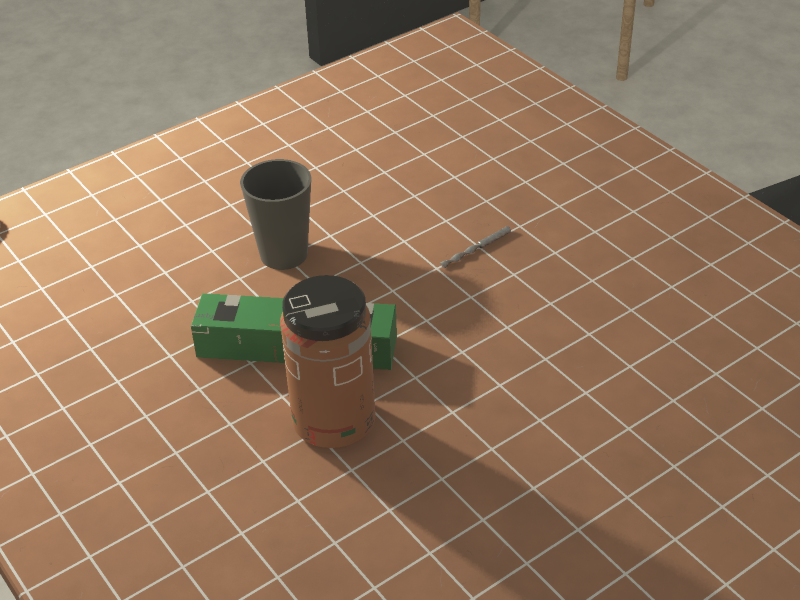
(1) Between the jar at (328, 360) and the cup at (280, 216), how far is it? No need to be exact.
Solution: 0.25 metres.
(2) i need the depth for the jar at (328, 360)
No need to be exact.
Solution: 1.07 metres.
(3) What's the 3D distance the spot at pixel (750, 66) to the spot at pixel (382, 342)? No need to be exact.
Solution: 2.29 metres.
